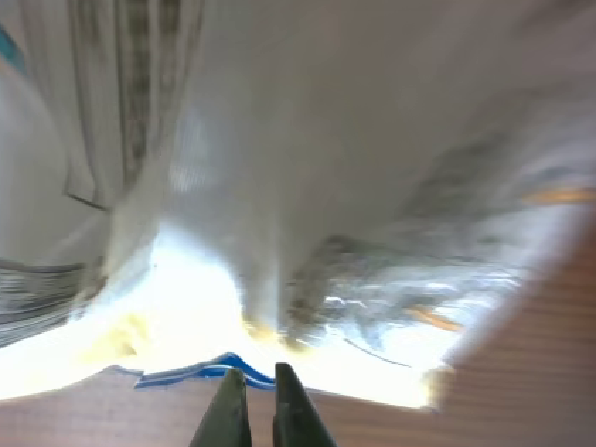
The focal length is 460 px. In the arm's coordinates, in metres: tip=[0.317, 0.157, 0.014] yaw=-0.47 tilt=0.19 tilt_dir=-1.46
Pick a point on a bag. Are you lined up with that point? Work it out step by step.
Bag: pixel (265, 169)
Going straight down, the gripper lands at: (234, 310)
Offset right in the image ≈ 0.008 m
Offset up in the image ≈ 0.038 m
Image right, in the arm's axes = (cos(yaw), sin(yaw)) = (cos(-0.47), sin(-0.47)) = (0.892, -0.453)
Image up, in the arm's axes = (-sin(yaw), cos(yaw)) = (0.453, 0.892)
Move = offset right · image right + offset up · image up = 0.008 · (0.892, -0.453) + 0.038 · (0.453, 0.892) = (0.024, 0.030) m
Target = tip + move = (0.317, 0.157) + (0.024, 0.030) = (0.341, 0.187) m
Length of the move = √(0.024² + 0.030²) = 0.038 m
Lined up (within 0.02 m)? 0.038 ≥ 0.02, so no
